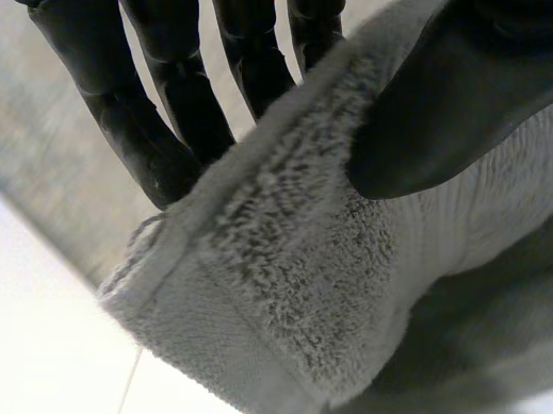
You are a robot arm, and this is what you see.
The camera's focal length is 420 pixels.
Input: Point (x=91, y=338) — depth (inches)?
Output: 22.6
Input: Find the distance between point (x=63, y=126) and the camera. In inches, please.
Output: 24.7
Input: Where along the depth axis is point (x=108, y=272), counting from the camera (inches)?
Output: 26.5
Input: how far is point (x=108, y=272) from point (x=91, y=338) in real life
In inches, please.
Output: 4.9
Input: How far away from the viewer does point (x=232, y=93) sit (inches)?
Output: 25.6
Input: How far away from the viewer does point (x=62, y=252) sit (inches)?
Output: 26.1
